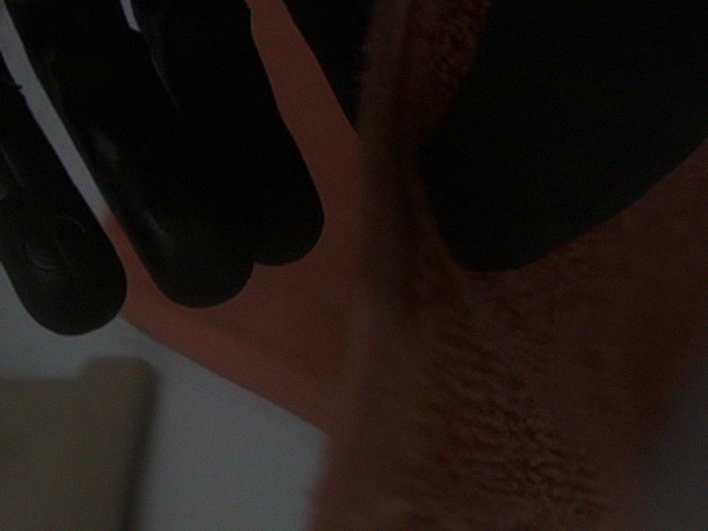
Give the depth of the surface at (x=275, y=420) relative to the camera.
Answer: 11.4 inches
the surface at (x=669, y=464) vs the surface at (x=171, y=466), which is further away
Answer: the surface at (x=171, y=466)
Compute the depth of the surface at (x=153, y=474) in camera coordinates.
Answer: 12.6 inches
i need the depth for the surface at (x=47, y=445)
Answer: 12.7 inches
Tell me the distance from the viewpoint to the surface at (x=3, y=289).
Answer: 19.3 inches
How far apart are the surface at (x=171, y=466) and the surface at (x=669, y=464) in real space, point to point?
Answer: 7.5 inches
